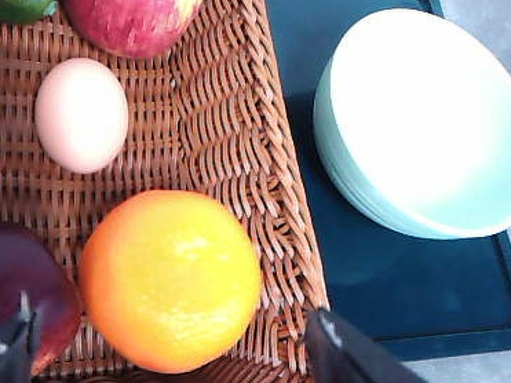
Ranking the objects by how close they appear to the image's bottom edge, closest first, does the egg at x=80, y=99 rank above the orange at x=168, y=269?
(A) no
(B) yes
A
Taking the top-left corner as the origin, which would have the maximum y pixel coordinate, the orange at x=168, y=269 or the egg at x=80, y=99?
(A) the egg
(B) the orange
B
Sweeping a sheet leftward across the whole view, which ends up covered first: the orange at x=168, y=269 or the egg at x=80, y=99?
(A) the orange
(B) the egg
A
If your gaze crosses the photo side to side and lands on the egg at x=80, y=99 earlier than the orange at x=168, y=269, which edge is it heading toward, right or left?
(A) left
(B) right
B
